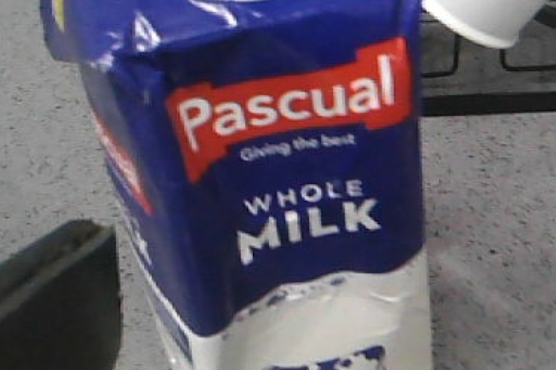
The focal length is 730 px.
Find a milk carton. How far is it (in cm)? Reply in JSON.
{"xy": [232, 11], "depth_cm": 14.4}
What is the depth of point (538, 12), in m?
0.403
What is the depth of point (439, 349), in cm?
30.3
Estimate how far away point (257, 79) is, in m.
0.151
